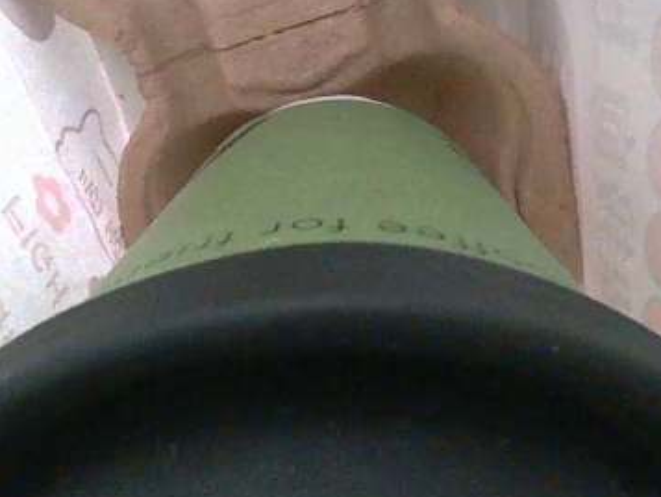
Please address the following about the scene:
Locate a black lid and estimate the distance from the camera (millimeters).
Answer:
(341,483), 49 millimeters

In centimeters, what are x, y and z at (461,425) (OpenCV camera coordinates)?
(1.0, 1.3, 5.3)

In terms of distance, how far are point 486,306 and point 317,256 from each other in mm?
14

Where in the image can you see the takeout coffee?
[323, 240]

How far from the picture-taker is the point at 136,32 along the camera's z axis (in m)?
0.17

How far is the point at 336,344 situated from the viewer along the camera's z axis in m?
0.05

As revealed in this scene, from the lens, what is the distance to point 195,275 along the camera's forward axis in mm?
57

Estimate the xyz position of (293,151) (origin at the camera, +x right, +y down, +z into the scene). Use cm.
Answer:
(-0.5, -1.4, 10.2)

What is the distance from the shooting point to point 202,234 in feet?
0.24

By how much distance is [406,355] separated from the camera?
0.05 meters

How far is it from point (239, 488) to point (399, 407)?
13 millimetres

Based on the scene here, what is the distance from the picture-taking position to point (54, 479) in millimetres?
57

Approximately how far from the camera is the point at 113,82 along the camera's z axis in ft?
0.64

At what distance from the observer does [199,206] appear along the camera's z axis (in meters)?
0.09

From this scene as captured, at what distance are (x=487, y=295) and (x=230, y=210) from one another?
0.111 ft
